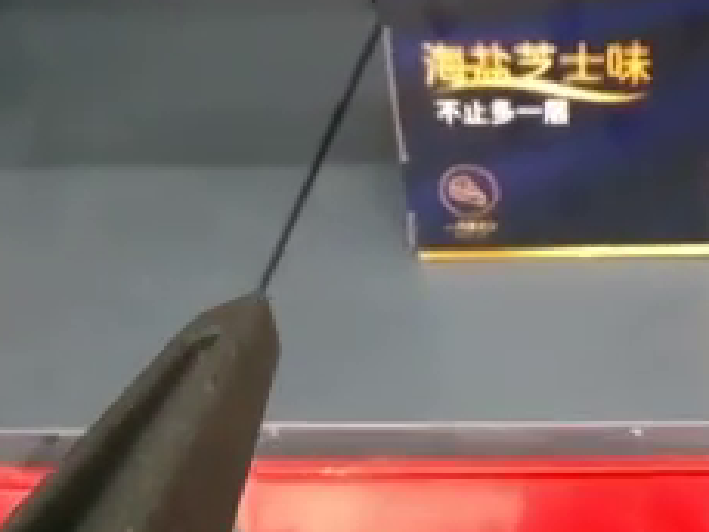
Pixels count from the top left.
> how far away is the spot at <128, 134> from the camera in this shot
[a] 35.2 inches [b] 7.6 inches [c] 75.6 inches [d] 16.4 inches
[d]
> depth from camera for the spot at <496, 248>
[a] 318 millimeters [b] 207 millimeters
[a]
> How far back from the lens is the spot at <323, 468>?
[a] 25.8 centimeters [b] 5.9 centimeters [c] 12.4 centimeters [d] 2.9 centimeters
[a]
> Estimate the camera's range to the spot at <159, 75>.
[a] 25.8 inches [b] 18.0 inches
[b]
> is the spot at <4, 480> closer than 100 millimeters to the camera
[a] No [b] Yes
[a]
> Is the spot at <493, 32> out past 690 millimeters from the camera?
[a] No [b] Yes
[a]
